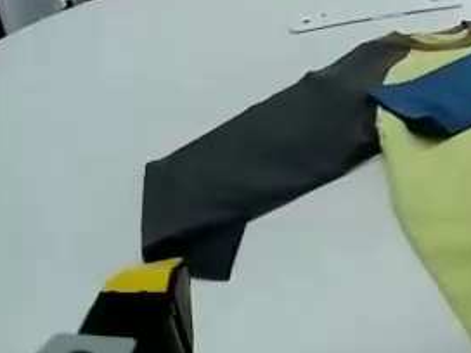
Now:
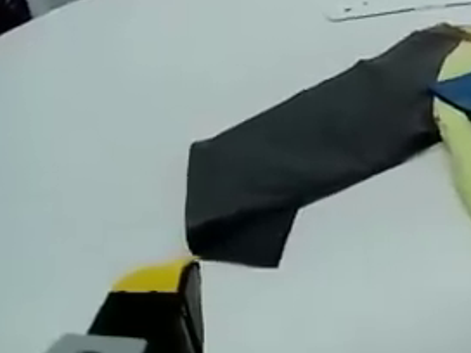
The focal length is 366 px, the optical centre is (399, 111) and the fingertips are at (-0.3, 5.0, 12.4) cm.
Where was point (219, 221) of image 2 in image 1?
[173, 238]
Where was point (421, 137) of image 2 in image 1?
[364, 147]
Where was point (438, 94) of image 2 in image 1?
[382, 103]
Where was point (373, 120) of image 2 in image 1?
[318, 132]
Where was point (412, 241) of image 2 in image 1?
[351, 252]
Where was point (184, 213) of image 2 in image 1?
[140, 231]
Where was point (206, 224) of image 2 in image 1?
[161, 241]
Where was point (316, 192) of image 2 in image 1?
[263, 206]
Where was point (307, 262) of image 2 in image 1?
[256, 275]
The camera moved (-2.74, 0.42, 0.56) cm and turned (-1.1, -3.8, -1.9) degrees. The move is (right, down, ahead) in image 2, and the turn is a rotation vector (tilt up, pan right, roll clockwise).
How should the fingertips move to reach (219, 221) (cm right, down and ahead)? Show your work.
Same point in image 1: (173, 238)
Lens distortion: too large to triangulate
Depth ~ 21.7 cm
Right of the camera ~ -12.1 cm
Down from the camera ~ 7.4 cm
From the fingertips = (right, down, depth) - fingertips = (-12.1, 7.4, 21.7) - (-0.3, 5.0, 12.4) = (-11.8, 2.4, 9.3) cm
Between the fingers? no
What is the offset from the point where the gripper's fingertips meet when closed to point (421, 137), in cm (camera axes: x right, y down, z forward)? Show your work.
Same point in image 1: (364, 147)
Lens distortion: small
With the camera's turn undone = (364, 147) rotated by (1.1, 3.8, 1.9) degrees = (387, 139)
Disparity in x = 387 - 421 = -34 px
Pixels from centre = 387 - 399 = -12 px
Depth = (focal length * move right - pixels from centre * move ahead) / disparity = (366 * (-2.74) - (-12) * 0.56) / (-34) = (-1002.84 - (-6.72)) / (-34) = -996.12 / (-34) = 29.3 cm
Right of the camera = (x - centre x) * depth / focal length = (421 - 399) * 29.3 / 366 = 1.8 cm
Down from the camera = (y - centre y) * depth / focal length = (137 - 111) * 29.3 / 366 = 2.1 cm
From the fingertips = (right, down, depth) - fingertips = (1.8, 2.1, 29.3) - (-0.3, 5.0, 12.4) = (2.1, -2.9, 16.9) cm
Between the fingers? no
